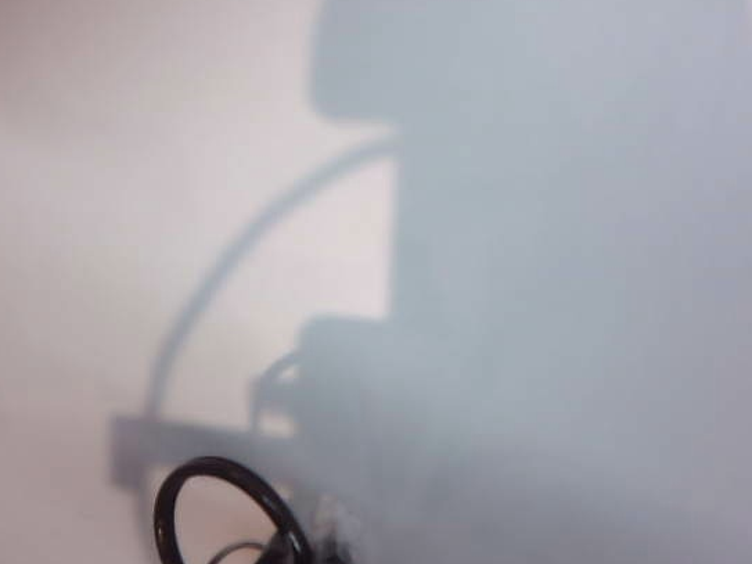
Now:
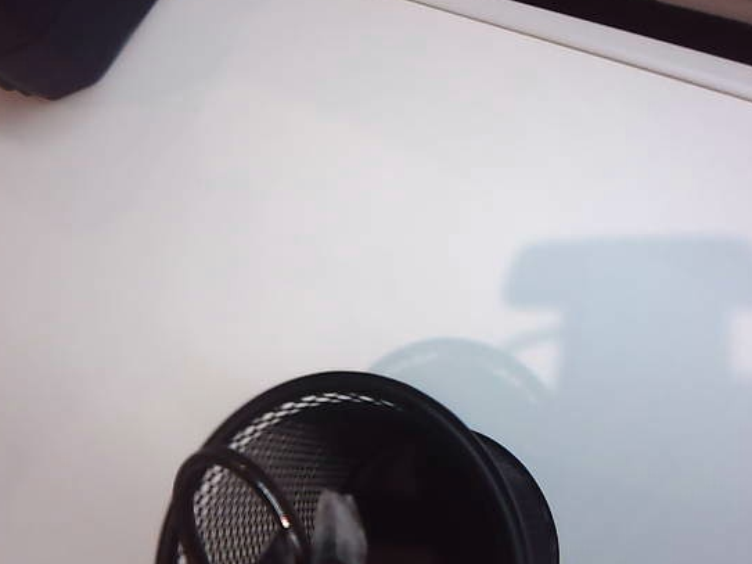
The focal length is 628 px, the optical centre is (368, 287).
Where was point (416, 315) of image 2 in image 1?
out of view
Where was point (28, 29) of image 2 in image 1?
out of view
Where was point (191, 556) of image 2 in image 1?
moved
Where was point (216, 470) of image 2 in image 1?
moved
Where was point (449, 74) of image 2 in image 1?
out of view
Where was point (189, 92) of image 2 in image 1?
out of view
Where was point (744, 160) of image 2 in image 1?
out of view
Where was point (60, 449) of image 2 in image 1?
out of view
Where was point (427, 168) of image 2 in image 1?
out of view
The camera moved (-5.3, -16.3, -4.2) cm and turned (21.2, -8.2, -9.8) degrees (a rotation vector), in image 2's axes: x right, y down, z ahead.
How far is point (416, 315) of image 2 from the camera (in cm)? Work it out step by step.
In image 1: out of view, so can't triangulate
Depth by eye ≈ 25.9 cm
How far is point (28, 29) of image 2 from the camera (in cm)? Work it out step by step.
In image 1: out of view, so can't triangulate
Depth by eye ≈ 33.9 cm
